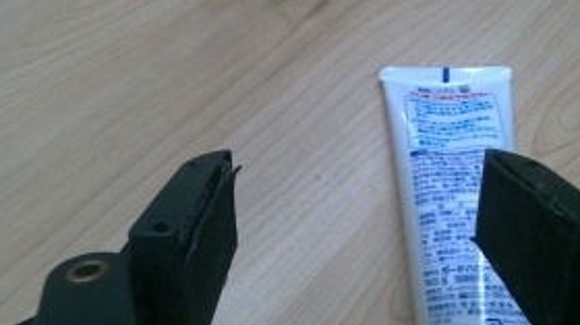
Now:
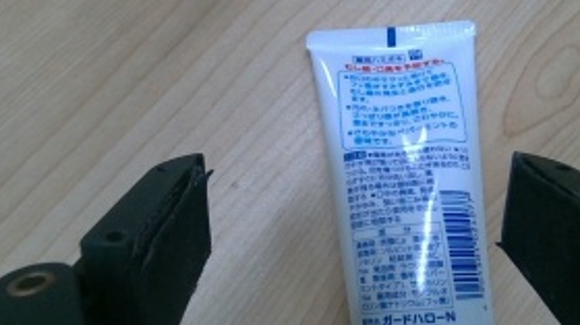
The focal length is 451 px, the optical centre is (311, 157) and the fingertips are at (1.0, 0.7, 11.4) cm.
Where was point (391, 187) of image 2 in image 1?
[448, 175]
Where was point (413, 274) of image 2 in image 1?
[465, 236]
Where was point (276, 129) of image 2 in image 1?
[353, 137]
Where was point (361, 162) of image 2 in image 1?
[424, 157]
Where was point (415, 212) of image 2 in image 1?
[467, 193]
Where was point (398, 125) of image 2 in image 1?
[452, 135]
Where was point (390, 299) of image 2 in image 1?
[447, 254]
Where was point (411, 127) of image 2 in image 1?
[462, 136]
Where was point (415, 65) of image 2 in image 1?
[464, 96]
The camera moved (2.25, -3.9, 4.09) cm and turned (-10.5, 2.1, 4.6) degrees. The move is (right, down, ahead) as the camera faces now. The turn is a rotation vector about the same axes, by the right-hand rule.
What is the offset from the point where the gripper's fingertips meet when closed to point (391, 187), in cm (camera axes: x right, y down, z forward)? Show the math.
In image 1: (448, 175)
Lens distortion: small
Corrected for the turn = (448, 175) rotated by (10.5, -2.1, -4.6) degrees = (429, 82)
Shift in y = 82 − 187 = -105 px
Pixels from centre = 82 − 157 = -75 px
Depth = (focal length × move down − pixels from centre × move ahead) / shift = (451 × (-3.9) − (-75) × 4.09) / (-105) = (-1758.9 − (-306.75)) / (-105) = -1452.15 / (-105) = 13.8 cm
Right of the camera = (x − centre x) × depth / focal length = (391 − 311) × 13.8 / 451 = 2.4 cm
Down from the camera = (y − centre y) × depth / focal length = (187 − 157) × 13.8 / 451 = 0.9 cm
From the fingertips = (right, down, depth) − fingertips = (2.4, 0.9, 13.8) − (1.0, 0.7, 11.4) = (1.4, 0.2, 2.4) cm
Between the fingers? no
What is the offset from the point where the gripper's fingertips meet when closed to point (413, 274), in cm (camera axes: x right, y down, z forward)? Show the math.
In image 1: (465, 236)
Lens distortion: small
Corrected for the turn = (465, 236) rotated by (10.5, -2.1, -4.6) degrees = (447, 141)
Shift in y = 141 − 274 = -133 px
Pixels from centre = 141 − 157 = -16 px
Depth = (focal length × move down − pixels from centre × move ahead) / shift = (451 × (-3.9) − (-16) × 4.09) / (-133) = (-1758.9 − (-65.44)) / (-133) = -1693.46 / (-133) = 12.7 cm
Right of the camera = (x − centre x) × depth / focal length = (413 − 311) × 12.7 / 451 = 2.9 cm
Down from the camera = (y − centre y) × depth / focal length = (274 − 157) × 12.7 / 451 = 3.3 cm
From the fingertips = (right, down, depth) − fingertips = (2.9, 3.3, 12.7) − (1.0, 0.7, 11.4) = (1.9, 2.6, 1.3) cm
Between the fingers? no
